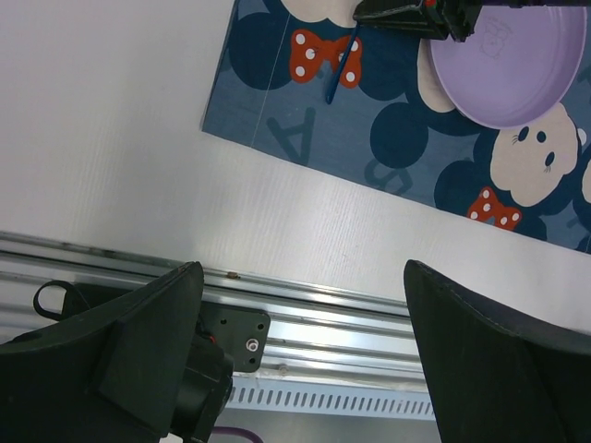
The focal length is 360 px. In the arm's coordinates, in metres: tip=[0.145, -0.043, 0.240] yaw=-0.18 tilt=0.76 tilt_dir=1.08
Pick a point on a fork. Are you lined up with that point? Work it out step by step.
Fork: pixel (339, 66)
Going straight down, the gripper lands at: (243, 206)
Offset right in the image ~ 0.100 m
Offset up in the image ~ 0.141 m
Image right, in the arm's axes = (cos(yaw), sin(yaw)) = (cos(-0.18), sin(-0.18)) = (0.984, -0.179)
Image up, in the arm's axes = (-sin(yaw), cos(yaw)) = (0.179, 0.984)
Move = offset right * image right + offset up * image up = 0.100 * (0.984, -0.179) + 0.141 * (0.179, 0.984) = (0.124, 0.121) m
Target = tip + move = (0.145, -0.043) + (0.124, 0.121) = (0.269, 0.078) m
Distance to move = sqrt(0.124**2 + 0.121**2) = 0.173 m
Lined up (within 0.02 m)? 0.173 >= 0.02, so no
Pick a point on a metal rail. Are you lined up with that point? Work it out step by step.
Metal rail: pixel (323, 323)
Going straight down, the gripper lands at: (243, 206)
Offset right in the image ~ 0.088 m
Offset up in the image ~ -0.138 m
Image right, in the arm's axes = (cos(yaw), sin(yaw)) = (cos(-0.18), sin(-0.18)) = (0.984, -0.179)
Image up, in the arm's axes = (-sin(yaw), cos(yaw)) = (0.179, 0.984)
Move = offset right * image right + offset up * image up = 0.088 * (0.984, -0.179) + (-0.138) * (0.179, 0.984) = (0.062, -0.152) m
Target = tip + move = (0.145, -0.043) + (0.062, -0.152) = (0.207, -0.195) m
Distance to move = sqrt(0.062**2 + (-0.152)**2) = 0.164 m
Lined up (within 0.02 m)? 0.164 >= 0.02, so no
